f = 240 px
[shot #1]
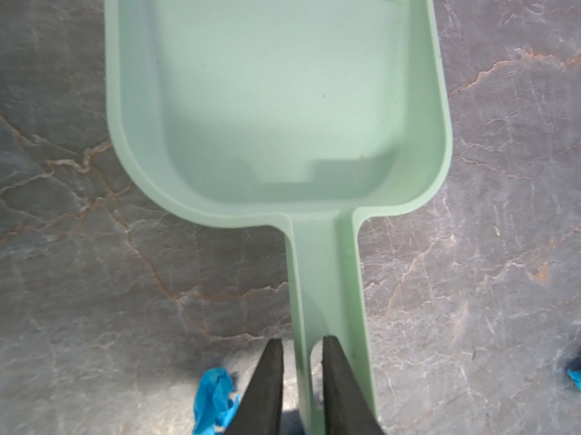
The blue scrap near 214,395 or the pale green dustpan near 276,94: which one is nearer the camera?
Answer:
the blue scrap
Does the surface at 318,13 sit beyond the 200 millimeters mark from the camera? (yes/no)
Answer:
no
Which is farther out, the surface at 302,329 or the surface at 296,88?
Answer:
the surface at 296,88
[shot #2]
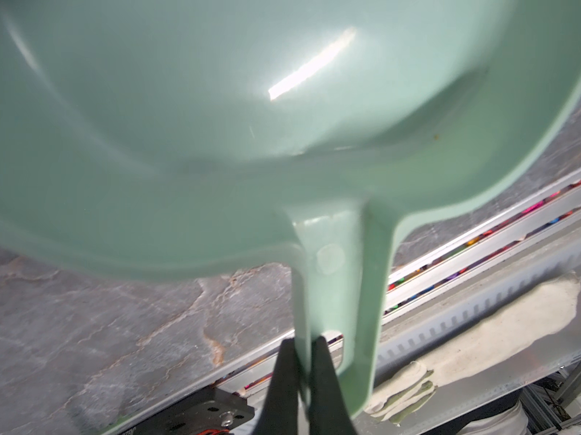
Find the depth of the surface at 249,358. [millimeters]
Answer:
188 millimeters
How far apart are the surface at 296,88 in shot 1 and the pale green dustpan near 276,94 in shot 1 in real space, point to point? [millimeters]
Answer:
11 millimeters
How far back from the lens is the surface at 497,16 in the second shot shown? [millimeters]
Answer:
61 millimeters
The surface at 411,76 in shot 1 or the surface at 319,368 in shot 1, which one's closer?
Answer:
the surface at 319,368 in shot 1
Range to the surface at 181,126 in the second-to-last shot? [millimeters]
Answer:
113 millimeters
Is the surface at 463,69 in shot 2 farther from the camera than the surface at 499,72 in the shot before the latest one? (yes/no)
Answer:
no
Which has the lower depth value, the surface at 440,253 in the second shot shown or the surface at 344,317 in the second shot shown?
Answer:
the surface at 344,317 in the second shot shown
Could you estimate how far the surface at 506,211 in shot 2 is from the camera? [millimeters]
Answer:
154 millimeters
